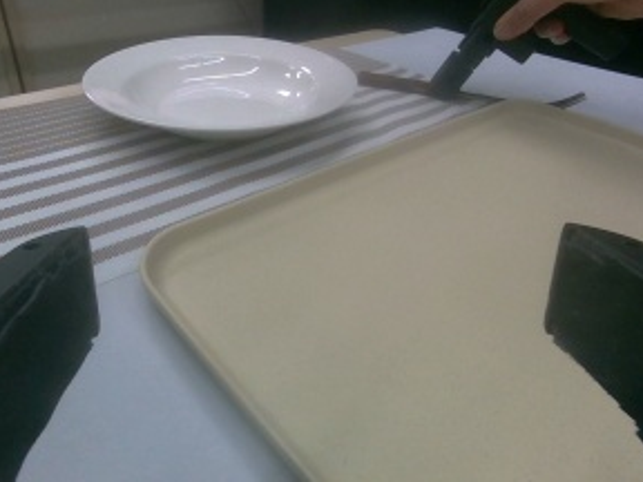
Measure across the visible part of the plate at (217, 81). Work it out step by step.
Physical size: about 20.1 cm
Edges: (83, 88), (356, 88)
Apparent size = 356 - 83 = 273 px
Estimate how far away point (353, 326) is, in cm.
21.0
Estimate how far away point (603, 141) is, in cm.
37.7
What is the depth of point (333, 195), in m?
0.297
